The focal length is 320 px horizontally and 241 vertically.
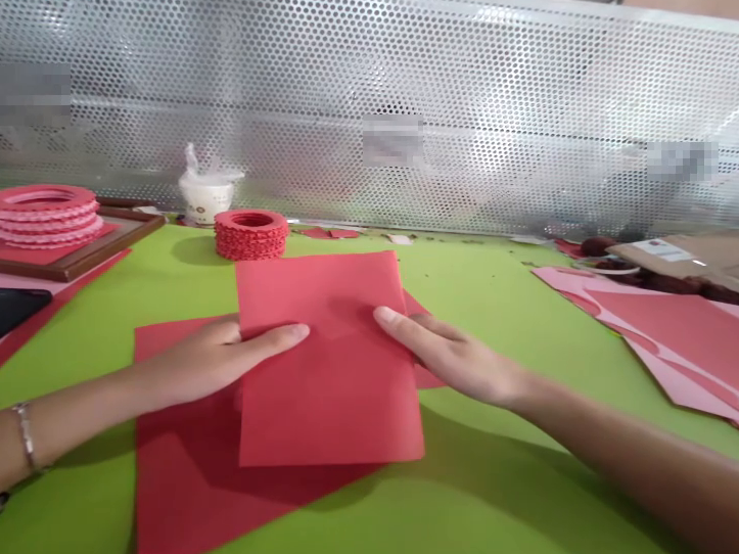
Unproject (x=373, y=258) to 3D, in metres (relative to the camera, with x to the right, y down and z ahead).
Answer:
(0.002, -0.017, 0.219)

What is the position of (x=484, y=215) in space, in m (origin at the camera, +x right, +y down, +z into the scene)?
(0.260, -0.193, 0.795)

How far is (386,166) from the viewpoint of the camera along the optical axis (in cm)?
66.1

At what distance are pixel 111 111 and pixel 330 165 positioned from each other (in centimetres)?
42.8

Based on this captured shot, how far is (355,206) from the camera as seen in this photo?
72.1 cm

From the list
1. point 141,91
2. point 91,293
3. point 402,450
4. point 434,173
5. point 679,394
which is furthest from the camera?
point 434,173

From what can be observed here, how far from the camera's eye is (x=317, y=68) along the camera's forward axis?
486 mm

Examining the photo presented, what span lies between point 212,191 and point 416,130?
0.414 meters

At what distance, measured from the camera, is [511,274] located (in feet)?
1.886

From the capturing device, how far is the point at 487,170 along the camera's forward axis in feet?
2.325

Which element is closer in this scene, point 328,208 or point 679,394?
point 679,394

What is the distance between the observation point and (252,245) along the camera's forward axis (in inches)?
17.22

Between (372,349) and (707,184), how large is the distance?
1.054 meters

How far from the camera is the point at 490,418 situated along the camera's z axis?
0.269 metres

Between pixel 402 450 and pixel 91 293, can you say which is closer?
pixel 402 450

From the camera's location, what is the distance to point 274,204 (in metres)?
0.686

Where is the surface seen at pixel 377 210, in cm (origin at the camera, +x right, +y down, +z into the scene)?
(1.5, -20.1, 73.7)

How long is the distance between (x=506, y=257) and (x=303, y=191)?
439 mm

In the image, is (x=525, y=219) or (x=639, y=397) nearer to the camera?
(x=639, y=397)

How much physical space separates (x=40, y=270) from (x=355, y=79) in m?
0.596

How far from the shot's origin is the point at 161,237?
1.520 ft

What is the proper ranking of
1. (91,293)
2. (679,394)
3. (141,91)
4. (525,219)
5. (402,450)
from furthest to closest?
(525,219)
(141,91)
(679,394)
(91,293)
(402,450)

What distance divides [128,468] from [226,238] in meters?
0.341
